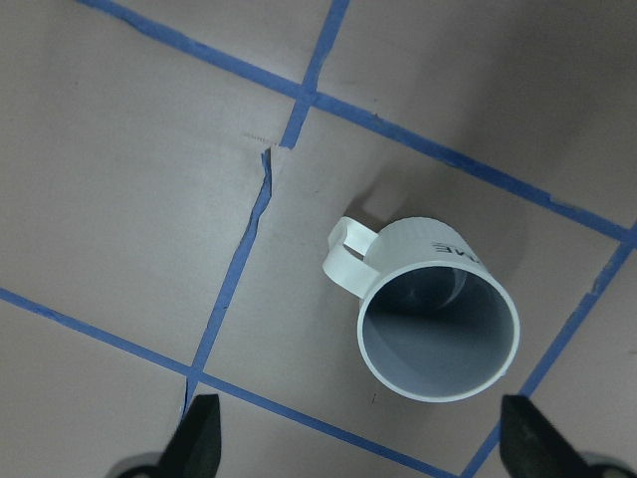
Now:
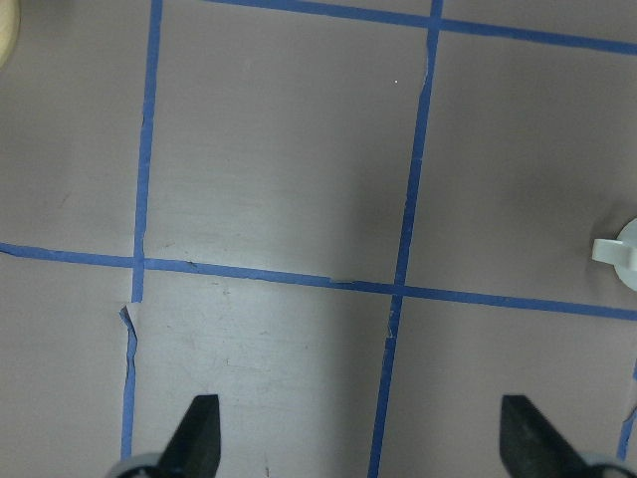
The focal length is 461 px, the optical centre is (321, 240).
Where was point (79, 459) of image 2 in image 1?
[156, 315]
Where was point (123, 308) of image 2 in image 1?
[267, 150]
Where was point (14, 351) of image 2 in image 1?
[110, 162]
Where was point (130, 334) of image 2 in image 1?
[265, 186]
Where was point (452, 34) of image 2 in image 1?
out of view
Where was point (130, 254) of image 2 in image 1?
[299, 79]
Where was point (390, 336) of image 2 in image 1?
[592, 292]
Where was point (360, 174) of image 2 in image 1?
out of view
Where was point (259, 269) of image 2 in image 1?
[462, 154]
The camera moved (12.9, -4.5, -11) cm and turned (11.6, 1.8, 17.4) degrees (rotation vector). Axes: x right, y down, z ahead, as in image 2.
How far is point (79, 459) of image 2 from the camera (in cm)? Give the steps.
Same point in image 1: (156, 315)
Lens distortion: small
Without the rotation = (156, 315) rotated by (-11.6, -1.8, -17.4) degrees = (175, 469)
Disparity in x = 175 − 79 = 96 px
Pixels from centre = 175 − 321 = -146 px
Depth = (focal length × move right − pixels from centre × move ahead) ÷ disparity = (461 × 12.9 − (-146) × (-11)) ÷ 96 = (5946.9 − 1606) ÷ 96 = 4340.9 ÷ 96 = 45.2 cm
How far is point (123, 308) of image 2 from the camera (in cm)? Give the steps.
Same point in image 1: (267, 150)
Lens distortion: small
Without the rotation = (267, 150) rotated by (-11.6, -1.8, -17.4) degrees = (243, 265)
Disparity in x = 243 − 123 = 120 px
Pixels from centre = 243 − 321 = -78 px
Depth = (focal length × move right − pixels from centre × move ahead) ÷ disparity = (461 × 12.9 − (-78) × (-11)) ÷ 120 = (5946.9 − 858) ÷ 120 = 5088.9 ÷ 120 = 42.4 cm
